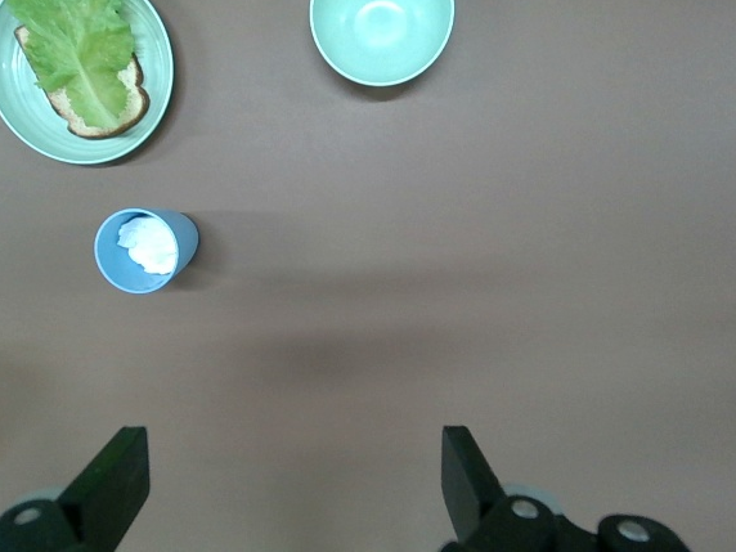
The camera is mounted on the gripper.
**Quick check: fingertips to the small dusty-blue plastic cup @ x=122, y=272, along the approach axis, how far? No need to be exact.**
343 mm

**Tell me the horizontal and vertical moves to align the end effector with the small dusty-blue plastic cup @ x=122, y=272. No need to be exact.**
left 199 mm and up 8 mm

